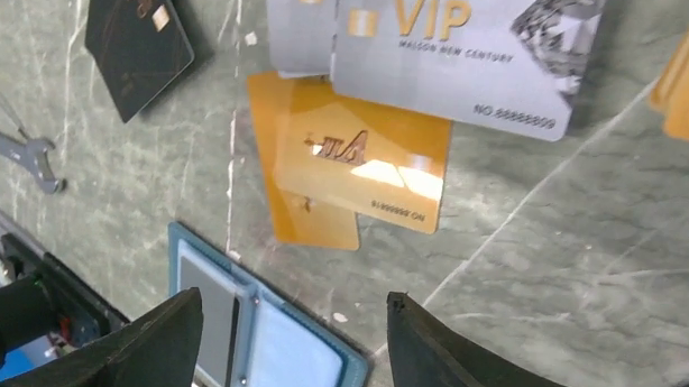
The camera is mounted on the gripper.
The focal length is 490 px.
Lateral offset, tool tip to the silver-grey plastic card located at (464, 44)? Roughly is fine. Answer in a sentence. The left/right displacement of the silver-grey plastic card located at (464, 44) relative to the tool tip is 5 cm to the right.
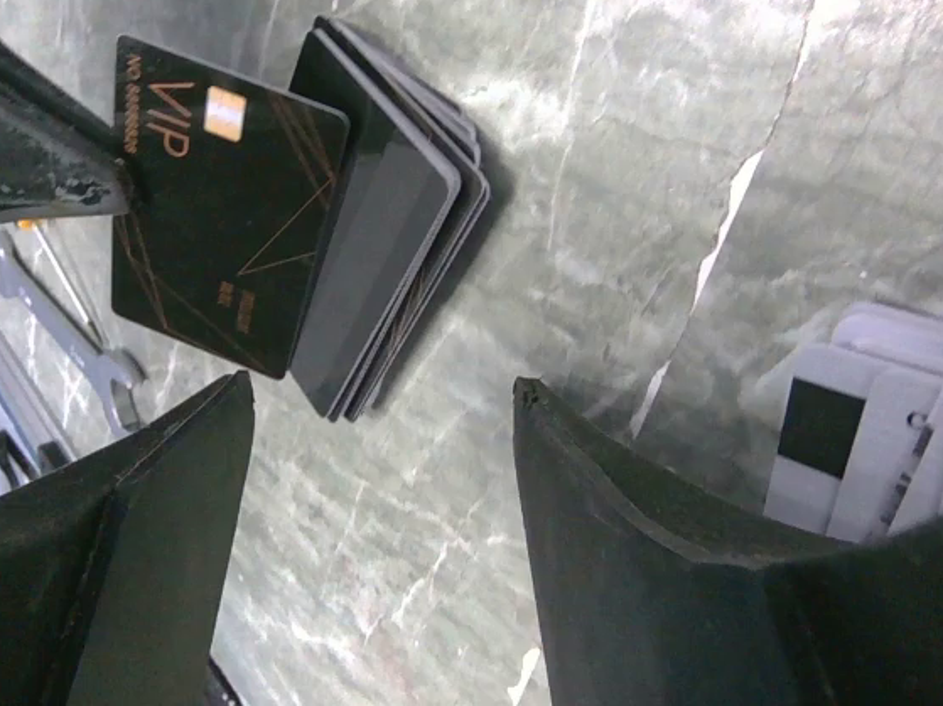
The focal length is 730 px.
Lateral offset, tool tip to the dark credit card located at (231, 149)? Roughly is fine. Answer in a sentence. The left/right displacement of the dark credit card located at (231, 149) relative to the tool tip is 3 cm to the left.
